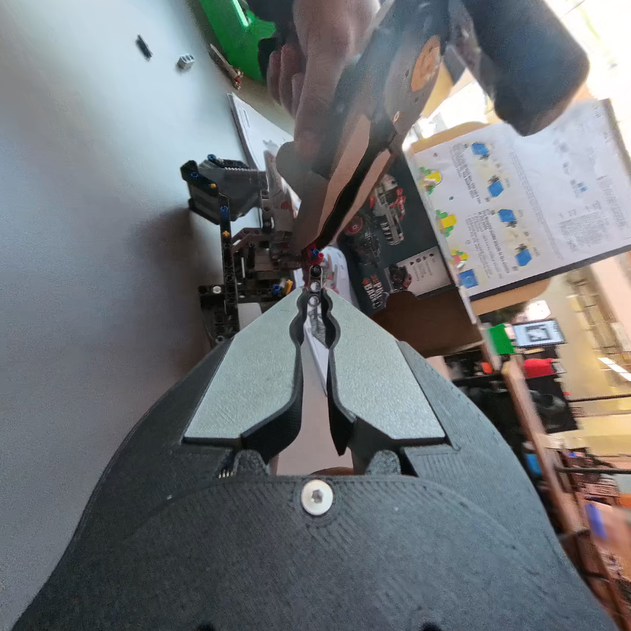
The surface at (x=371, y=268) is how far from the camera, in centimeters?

40.7cm

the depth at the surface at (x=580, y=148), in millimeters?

483mm

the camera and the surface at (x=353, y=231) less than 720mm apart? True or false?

true

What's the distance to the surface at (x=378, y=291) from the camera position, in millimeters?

404mm

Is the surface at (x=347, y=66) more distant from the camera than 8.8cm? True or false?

true

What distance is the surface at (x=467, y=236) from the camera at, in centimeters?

47.5cm

